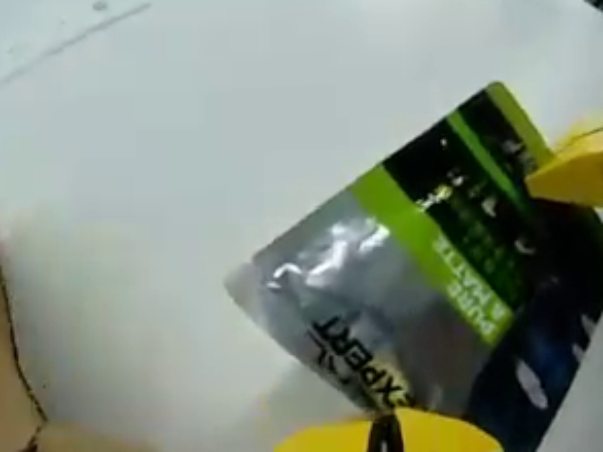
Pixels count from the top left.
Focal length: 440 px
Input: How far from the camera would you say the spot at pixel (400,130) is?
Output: About 25.2 centimetres
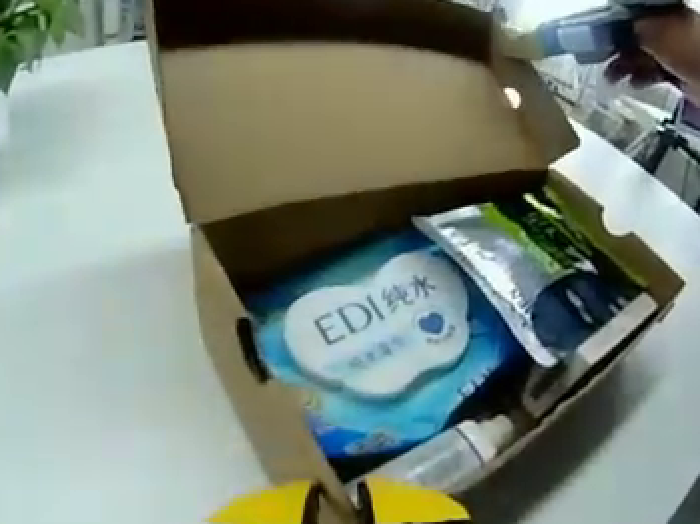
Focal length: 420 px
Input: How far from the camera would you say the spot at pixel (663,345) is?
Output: About 32.1 centimetres
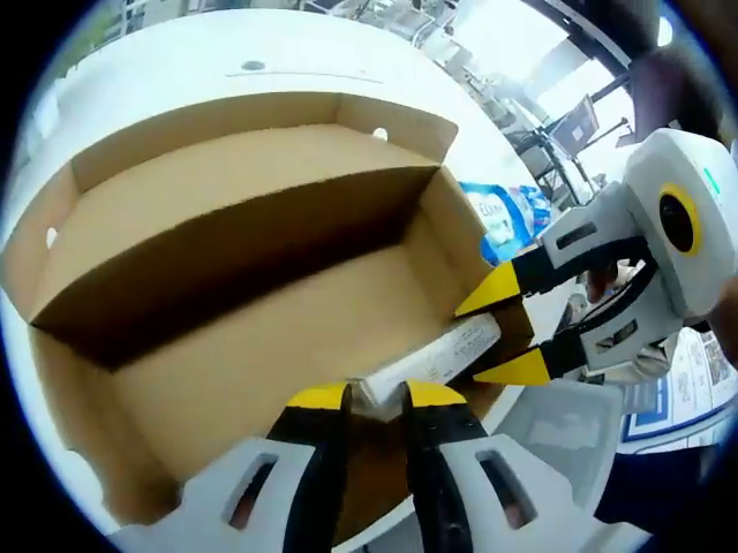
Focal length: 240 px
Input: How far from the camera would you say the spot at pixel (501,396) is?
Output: About 24.2 centimetres
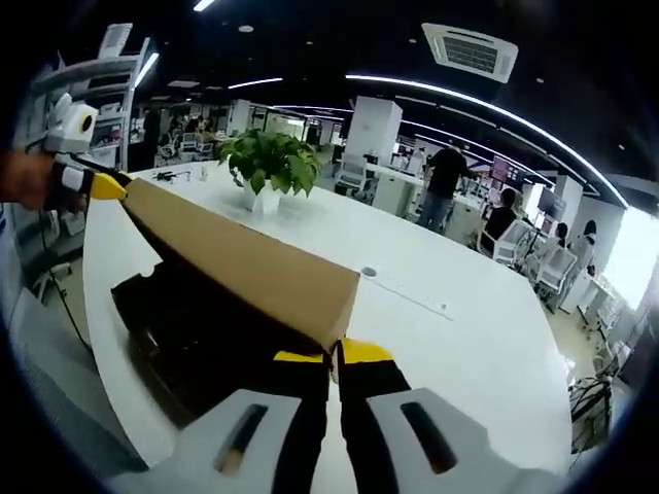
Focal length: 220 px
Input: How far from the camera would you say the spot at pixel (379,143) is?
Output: About 508.8 centimetres
